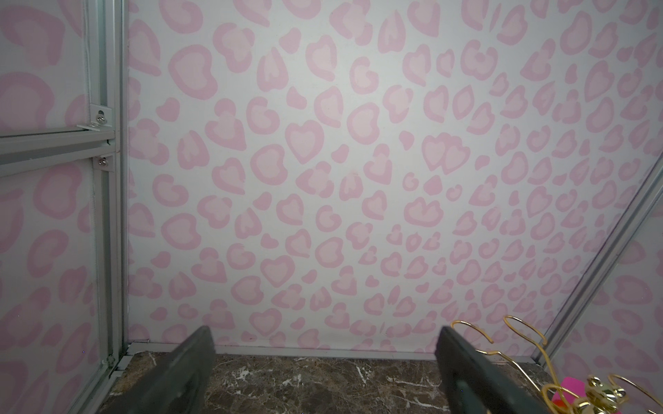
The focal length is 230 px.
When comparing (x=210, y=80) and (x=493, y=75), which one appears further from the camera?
(x=493, y=75)

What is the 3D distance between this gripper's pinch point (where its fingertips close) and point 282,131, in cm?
38.2

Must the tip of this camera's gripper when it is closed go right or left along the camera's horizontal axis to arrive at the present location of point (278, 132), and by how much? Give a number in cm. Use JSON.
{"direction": "left", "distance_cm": 7.9}

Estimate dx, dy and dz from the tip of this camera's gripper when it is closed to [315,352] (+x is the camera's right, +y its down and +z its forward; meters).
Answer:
(-0.017, 0.284, 0.475)

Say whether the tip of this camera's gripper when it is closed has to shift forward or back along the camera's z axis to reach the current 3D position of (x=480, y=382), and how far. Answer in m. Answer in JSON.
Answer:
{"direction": "back", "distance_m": 0.026}

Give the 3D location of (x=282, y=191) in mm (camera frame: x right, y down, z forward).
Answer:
(-79, -27, 457)

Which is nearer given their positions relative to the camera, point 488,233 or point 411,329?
point 488,233

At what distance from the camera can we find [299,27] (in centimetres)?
38.0

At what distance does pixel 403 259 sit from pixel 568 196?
1.505 ft

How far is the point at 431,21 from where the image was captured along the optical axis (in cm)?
41.6

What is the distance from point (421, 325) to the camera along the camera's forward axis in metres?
0.641

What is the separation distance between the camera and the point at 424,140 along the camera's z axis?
1.585ft

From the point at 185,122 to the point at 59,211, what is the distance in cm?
20.2

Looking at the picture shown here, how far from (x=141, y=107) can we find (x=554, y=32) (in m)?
0.778

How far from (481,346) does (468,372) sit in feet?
2.813

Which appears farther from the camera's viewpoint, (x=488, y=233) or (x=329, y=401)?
(x=488, y=233)

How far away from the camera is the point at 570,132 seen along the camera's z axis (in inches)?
21.16

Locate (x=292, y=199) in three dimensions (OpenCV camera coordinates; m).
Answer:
(-0.060, -0.014, 0.466)

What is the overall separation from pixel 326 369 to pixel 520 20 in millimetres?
783

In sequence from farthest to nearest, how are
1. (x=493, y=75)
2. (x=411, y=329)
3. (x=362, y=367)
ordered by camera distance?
(x=411, y=329)
(x=362, y=367)
(x=493, y=75)

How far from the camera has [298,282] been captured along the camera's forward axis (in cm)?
52.8

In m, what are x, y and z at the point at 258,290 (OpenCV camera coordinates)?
(-0.142, 0.173, 0.513)

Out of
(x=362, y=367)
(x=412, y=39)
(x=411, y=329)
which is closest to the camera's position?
(x=412, y=39)

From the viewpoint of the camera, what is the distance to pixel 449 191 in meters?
0.530

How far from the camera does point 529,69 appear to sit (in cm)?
47.7

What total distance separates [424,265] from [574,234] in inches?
17.60

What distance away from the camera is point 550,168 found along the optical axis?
559mm
